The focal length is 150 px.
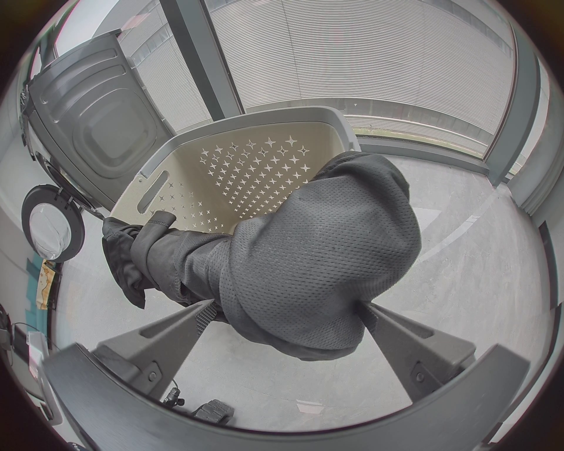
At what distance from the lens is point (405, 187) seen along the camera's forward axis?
0.072m

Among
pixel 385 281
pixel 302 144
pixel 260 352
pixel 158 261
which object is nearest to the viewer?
pixel 385 281

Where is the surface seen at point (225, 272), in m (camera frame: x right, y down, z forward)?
(-0.031, 0.026, 0.078)

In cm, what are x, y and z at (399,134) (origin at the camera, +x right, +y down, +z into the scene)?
(56.4, -43.6, 55.3)

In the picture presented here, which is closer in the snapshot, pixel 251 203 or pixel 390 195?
pixel 390 195

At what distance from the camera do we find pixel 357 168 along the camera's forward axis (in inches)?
3.05

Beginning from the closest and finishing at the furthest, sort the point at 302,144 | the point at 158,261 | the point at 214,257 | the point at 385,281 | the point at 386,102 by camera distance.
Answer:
the point at 385,281
the point at 214,257
the point at 158,261
the point at 302,144
the point at 386,102

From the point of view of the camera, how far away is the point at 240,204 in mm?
454

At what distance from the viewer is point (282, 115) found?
0.213 metres

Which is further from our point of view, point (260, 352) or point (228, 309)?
point (260, 352)

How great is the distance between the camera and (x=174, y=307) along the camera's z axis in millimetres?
431

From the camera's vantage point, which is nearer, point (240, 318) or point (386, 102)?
point (240, 318)

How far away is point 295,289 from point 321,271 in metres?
0.014

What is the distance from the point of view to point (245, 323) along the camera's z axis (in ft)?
0.242

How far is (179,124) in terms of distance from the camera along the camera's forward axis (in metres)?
0.687

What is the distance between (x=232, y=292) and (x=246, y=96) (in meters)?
0.817

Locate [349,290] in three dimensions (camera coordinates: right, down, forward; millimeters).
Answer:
(31, 31, 65)

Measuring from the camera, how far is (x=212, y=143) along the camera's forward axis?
286mm

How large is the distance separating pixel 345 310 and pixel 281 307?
0.039m

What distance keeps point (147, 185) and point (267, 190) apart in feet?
0.914

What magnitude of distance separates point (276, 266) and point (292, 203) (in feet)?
0.126

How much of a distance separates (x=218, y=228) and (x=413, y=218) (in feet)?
1.651

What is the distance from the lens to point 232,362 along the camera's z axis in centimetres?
32.1
